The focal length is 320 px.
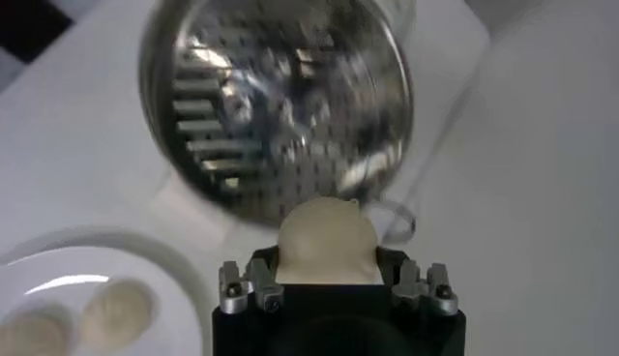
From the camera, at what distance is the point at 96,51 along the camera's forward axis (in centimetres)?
45.1

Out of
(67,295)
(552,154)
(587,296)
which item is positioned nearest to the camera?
(67,295)

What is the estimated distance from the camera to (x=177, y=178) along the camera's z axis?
480mm

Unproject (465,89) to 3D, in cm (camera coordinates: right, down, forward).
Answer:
(33.4, -19.6, 68.9)

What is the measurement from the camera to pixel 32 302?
41.1 cm

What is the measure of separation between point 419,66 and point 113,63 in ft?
1.790

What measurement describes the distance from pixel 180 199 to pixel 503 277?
0.642 metres

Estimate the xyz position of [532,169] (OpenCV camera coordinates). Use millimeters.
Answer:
(439, -19, 628)

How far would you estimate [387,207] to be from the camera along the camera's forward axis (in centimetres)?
61.0

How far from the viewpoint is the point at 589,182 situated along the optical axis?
608 mm

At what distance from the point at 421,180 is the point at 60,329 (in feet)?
2.067

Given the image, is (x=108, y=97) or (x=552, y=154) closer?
(x=108, y=97)

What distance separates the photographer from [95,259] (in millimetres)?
434

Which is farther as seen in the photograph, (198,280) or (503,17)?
(503,17)

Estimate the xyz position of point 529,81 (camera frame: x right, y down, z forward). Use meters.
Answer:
(0.526, -0.237, 0.763)

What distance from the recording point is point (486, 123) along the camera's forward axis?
707mm

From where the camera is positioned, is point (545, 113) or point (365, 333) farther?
point (545, 113)

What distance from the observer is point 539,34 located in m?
0.775

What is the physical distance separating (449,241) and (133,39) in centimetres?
63.0

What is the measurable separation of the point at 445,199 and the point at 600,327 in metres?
0.498

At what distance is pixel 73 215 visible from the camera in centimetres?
43.3

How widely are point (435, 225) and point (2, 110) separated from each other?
691 millimetres

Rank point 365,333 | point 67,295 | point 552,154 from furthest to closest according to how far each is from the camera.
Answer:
point 552,154 → point 67,295 → point 365,333
